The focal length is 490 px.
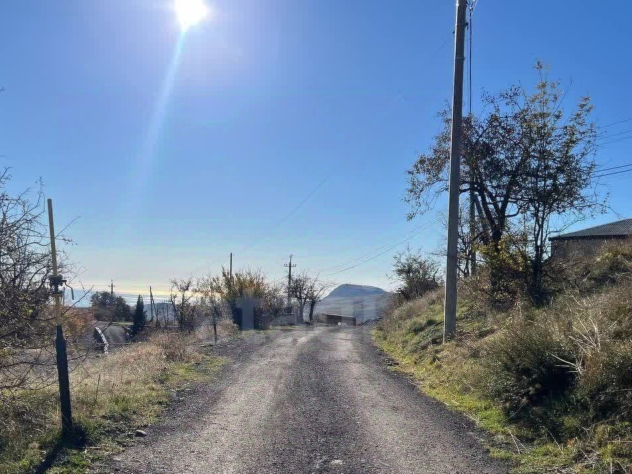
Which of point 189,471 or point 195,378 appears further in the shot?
point 195,378

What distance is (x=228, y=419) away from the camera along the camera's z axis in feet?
21.7

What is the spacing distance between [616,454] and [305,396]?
4.57 m

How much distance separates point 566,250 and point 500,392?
9622mm

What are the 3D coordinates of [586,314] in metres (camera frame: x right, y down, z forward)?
(3.71, 1.07, 6.99)

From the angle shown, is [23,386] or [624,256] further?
[624,256]

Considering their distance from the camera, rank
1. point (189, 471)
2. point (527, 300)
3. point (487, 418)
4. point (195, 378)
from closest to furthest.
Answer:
1. point (189, 471)
2. point (487, 418)
3. point (195, 378)
4. point (527, 300)

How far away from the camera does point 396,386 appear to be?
9.38 meters

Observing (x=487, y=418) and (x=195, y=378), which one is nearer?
(x=487, y=418)

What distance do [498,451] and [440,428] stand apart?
3.25 feet

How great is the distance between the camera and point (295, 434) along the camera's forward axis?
5976 mm

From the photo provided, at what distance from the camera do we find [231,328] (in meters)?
23.0

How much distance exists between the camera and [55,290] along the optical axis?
5.21 meters

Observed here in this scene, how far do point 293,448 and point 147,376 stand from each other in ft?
15.6

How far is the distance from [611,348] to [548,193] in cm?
756

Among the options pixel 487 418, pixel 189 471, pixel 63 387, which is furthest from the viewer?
pixel 487 418

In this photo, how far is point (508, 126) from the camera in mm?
13370

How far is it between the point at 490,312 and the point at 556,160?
4110 mm

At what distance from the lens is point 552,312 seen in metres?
8.08

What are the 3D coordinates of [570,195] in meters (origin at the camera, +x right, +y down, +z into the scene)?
(6.26, -1.03, 12.53)

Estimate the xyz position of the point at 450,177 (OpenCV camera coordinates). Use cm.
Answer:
(324, -142, 1207)

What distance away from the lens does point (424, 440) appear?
578 cm

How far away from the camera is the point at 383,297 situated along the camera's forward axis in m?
42.7
